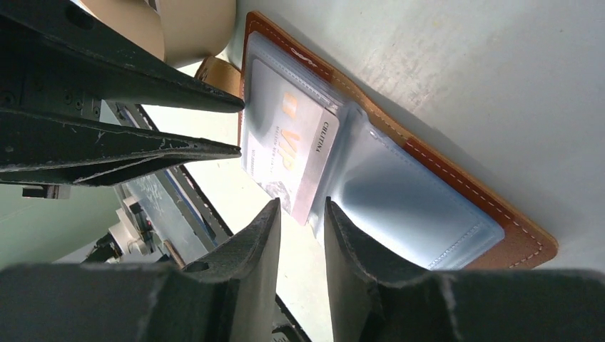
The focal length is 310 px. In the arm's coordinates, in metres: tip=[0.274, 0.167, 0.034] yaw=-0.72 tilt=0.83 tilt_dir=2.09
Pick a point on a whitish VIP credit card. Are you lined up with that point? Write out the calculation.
Whitish VIP credit card: at (290, 128)
Spot straight below the gripper: (321, 193)
Offset right in the image ≈ -0.019 m
Offset up in the image ≈ 0.030 m
Image right, in the arm's axes = (cos(yaw), sin(yaw)) = (cos(-0.72), sin(-0.72)) = (0.752, -0.659)
Image up, in the arm's axes = (-sin(yaw), cos(yaw)) = (0.659, 0.752)
Move = offset right · image right + offset up · image up = -0.019 · (0.752, -0.659) + 0.030 · (0.659, 0.752) = (0.005, 0.035) m
Goal = tip + move = (0.274, 0.167) + (0.005, 0.035) = (0.279, 0.202) m
Distance to move = √(0.005² + 0.035²) = 0.035 m
Lined up (within 0.02 m)? 0.035 ≥ 0.02, so no
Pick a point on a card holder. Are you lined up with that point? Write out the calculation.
Card holder: at (473, 220)
Spot straight below the gripper: (321, 193)
Offset right in the image ≈ 0.067 m
Offset up in the image ≈ 0.027 m, ignoring height (the point only appears below the landing spot because of the viewpoint)
Image right, in the arm's axes = (cos(yaw), sin(yaw)) = (cos(-0.72), sin(-0.72)) = (0.752, -0.659)
Image up, in the arm's axes = (-sin(yaw), cos(yaw)) = (0.659, 0.752)
Move = offset right · image right + offset up · image up = 0.067 · (0.752, -0.659) + 0.027 · (0.659, 0.752) = (0.068, -0.024) m
Goal = tip + move = (0.274, 0.167) + (0.068, -0.024) = (0.342, 0.143) m
Distance to move = √(0.068² + (-0.024)²) = 0.072 m
Lined up (within 0.02 m)? 0.072 ≥ 0.02, so no
